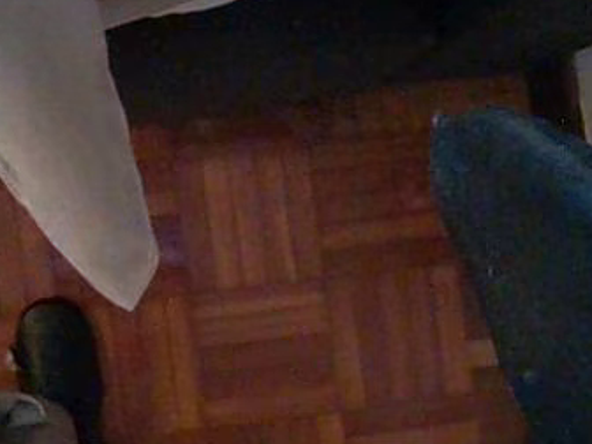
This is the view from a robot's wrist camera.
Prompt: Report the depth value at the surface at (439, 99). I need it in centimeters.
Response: 70.5

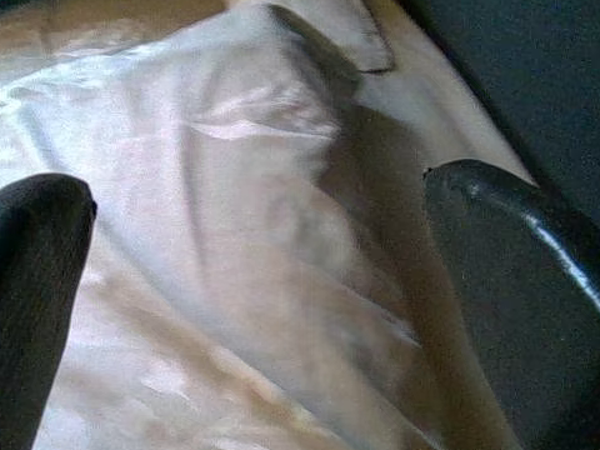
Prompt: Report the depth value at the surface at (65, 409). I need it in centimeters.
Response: 25.1

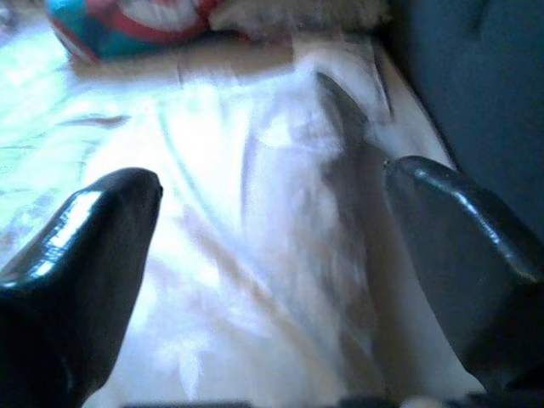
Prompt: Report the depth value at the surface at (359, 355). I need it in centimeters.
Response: 25.3

